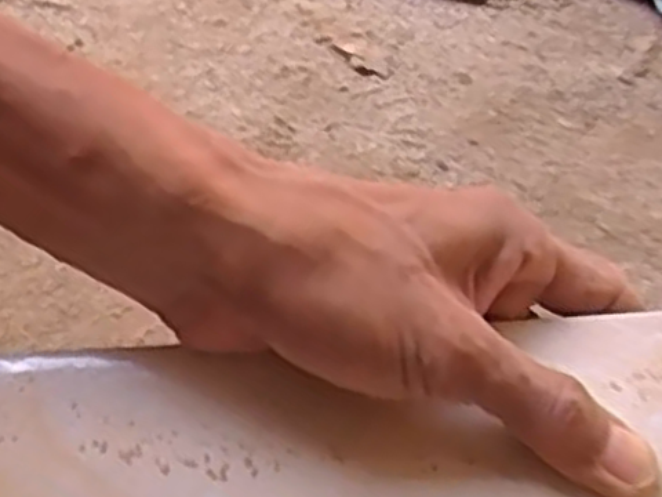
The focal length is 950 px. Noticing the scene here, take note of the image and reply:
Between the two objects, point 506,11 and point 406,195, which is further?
point 506,11

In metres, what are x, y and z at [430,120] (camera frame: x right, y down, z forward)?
(0.050, -0.064, 0.471)

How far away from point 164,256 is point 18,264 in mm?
176

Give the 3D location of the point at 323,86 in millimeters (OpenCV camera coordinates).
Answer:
(-4, -83, 480)

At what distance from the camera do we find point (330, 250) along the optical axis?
0.248 meters

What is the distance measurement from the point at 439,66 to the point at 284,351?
283mm

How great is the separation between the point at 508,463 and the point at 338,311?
7.0cm

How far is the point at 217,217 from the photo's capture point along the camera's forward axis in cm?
24.4

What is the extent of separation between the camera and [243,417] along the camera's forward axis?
27.1cm

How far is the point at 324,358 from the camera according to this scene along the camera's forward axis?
0.824 ft

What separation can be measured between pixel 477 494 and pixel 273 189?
101 mm

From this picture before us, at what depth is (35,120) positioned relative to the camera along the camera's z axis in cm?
25.4

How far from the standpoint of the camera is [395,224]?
0.857 feet

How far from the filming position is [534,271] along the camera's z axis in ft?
0.962

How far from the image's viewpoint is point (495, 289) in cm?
28.6

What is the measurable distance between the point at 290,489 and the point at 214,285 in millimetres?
60

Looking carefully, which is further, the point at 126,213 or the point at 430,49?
the point at 430,49

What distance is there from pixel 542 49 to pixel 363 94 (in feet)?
0.371

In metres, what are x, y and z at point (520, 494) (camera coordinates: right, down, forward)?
(0.053, 0.068, 0.267)

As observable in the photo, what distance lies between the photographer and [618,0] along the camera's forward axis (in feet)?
1.822

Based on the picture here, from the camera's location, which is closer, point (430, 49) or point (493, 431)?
point (493, 431)
